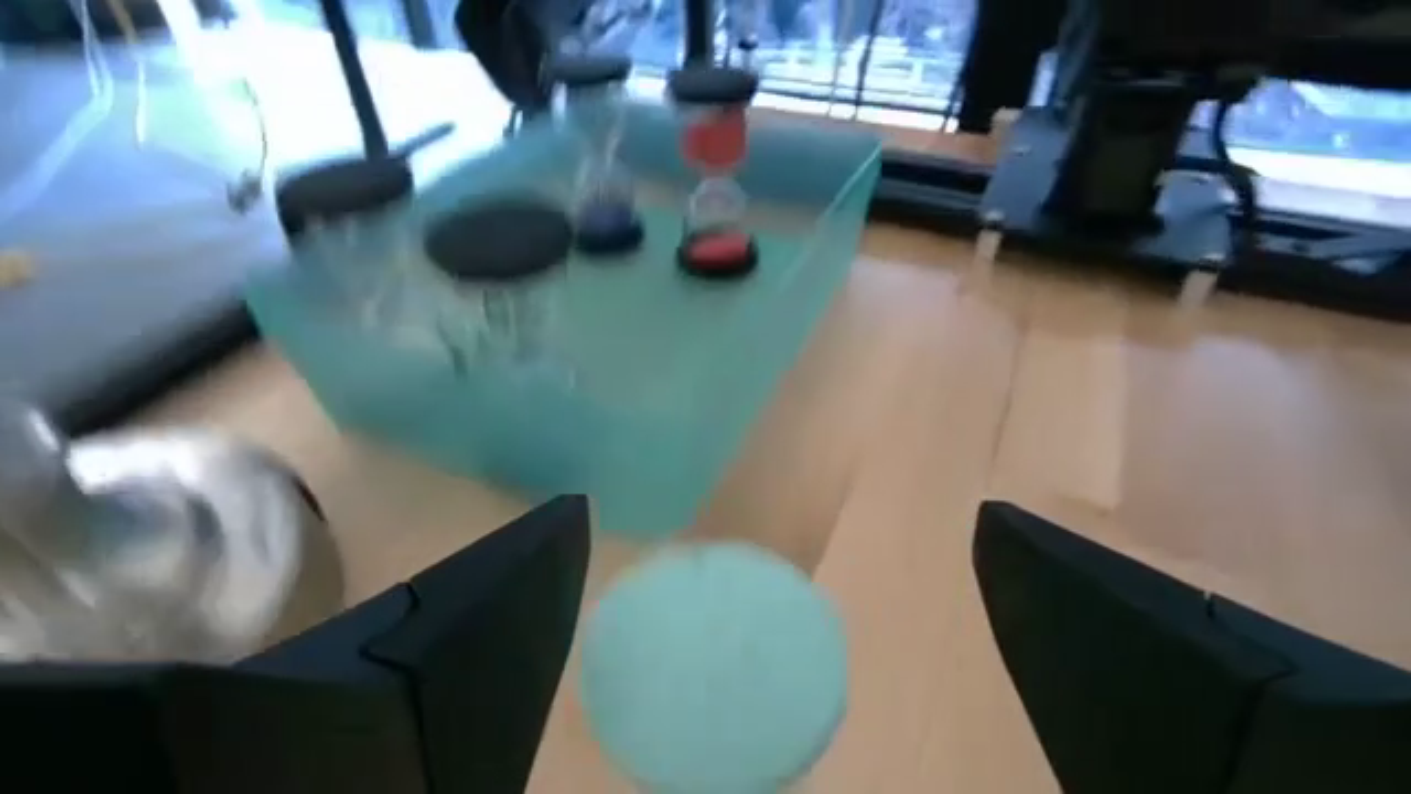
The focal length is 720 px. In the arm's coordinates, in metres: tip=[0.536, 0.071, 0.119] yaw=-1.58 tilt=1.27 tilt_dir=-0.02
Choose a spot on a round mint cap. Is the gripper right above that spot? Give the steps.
Round mint cap: pixel (711, 660)
Going straight down, the gripper lands at: (770, 610)
Error right in the picture ≈ -0.010 m
Error up in the picture ≈ -0.010 m
Picture right, in the arm's axes = (cos(yaw), sin(yaw)) = (cos(-1.58), sin(-1.58)) = (-0.009, -1.000)
Picture up, in the arm's axes = (-sin(yaw), cos(yaw)) = (1.000, -0.009)
Move = error right × picture right + error up × picture up = -0.010 × (-0.009, -1.000) + (-0.010) × (1.000, -0.009) = (-0.010, 0.010) m
Goal = tip + move = (0.536, 0.071) + (-0.010, 0.010) = (0.526, 0.081) m
Length of the move = √((-0.010)² + 0.010²) = 0.014 m
Lined up (within 0.02 m)? 0.014 < 0.02, so yes
